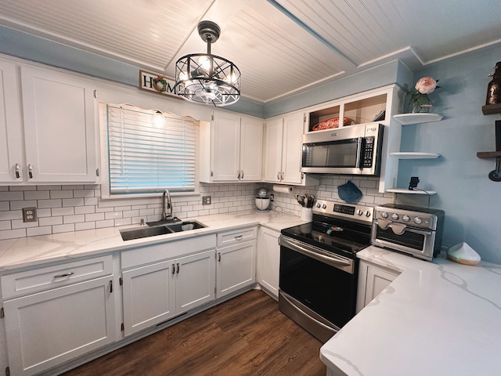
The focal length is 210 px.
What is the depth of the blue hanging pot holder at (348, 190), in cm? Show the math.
Opposite edges: (341, 184), (357, 203)
Actual size ≈ 26.2 cm
Apparent size = √((357 - 341)² + (203 - 184)²) = 25 px
Depth = focal length · actual size / apparent size = 210 · 26.2 / 25 = 220.1 cm
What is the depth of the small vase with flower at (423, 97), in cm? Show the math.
Opposite edges: (423, 76), (423, 112)
Actual size ≈ 28.6 cm
Apparent size = 112 - 76 = 36 px
Depth = focal length · actual size / apparent size = 210 · 28.6 / 36 = 166.8 cm
